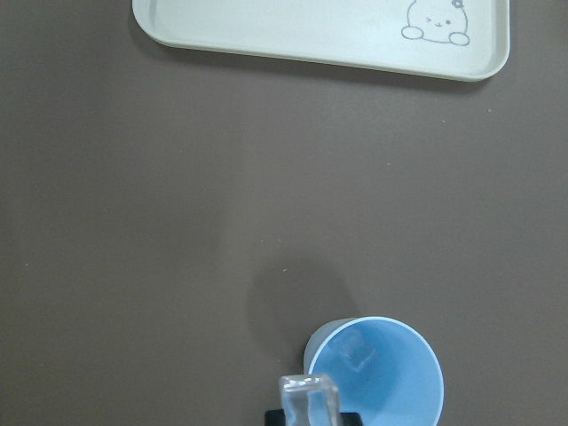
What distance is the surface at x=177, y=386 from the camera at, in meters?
0.289m
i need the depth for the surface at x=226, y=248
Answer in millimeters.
306mm
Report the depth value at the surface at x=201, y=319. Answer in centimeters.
29.7cm
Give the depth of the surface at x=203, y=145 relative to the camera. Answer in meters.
0.316m
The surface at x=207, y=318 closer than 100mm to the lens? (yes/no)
no
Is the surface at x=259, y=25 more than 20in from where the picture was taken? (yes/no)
no
